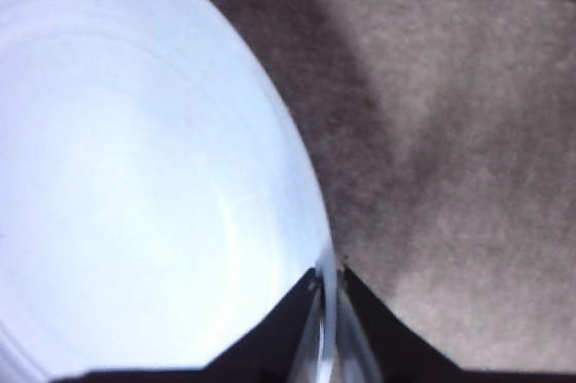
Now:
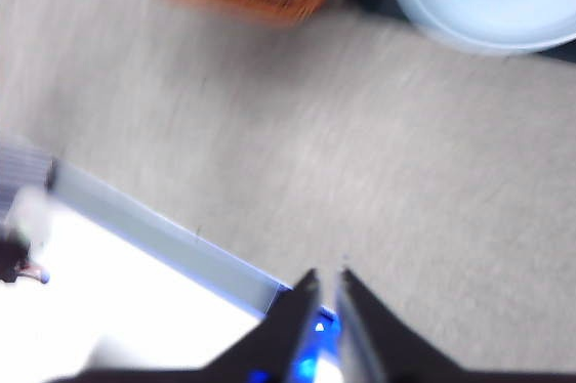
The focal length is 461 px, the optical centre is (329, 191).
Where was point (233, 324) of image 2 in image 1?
out of view
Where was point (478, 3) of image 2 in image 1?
out of view
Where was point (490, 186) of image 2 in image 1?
hidden
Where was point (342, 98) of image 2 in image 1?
out of view
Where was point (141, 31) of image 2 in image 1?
out of view
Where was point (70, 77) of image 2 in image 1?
out of view
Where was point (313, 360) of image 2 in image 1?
moved
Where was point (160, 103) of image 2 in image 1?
out of view
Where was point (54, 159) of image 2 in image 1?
out of view
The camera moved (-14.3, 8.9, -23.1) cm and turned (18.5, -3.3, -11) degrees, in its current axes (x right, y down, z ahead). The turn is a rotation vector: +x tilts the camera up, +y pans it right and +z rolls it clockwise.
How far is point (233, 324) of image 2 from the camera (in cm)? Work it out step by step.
Same point in image 1: out of view, so can't triangulate
Depth by eye ~ 44.1 cm
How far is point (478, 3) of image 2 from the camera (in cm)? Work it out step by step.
Same point in image 1: out of view, so can't triangulate
Depth by eye ~ 37.8 cm
